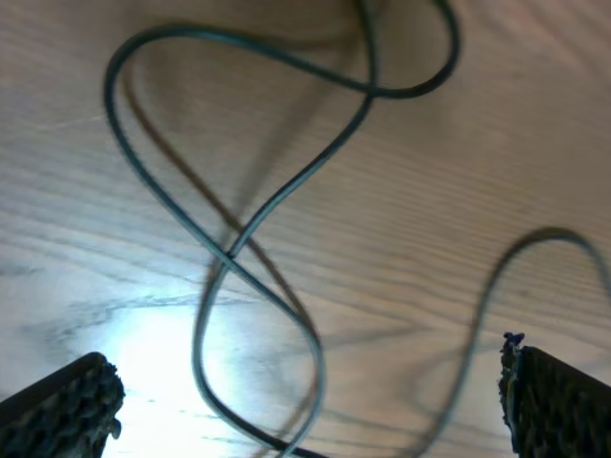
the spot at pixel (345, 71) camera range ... 9 in
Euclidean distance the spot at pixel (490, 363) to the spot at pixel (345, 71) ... 9 in
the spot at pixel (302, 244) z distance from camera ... 9 in
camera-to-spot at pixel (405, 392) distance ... 11 in
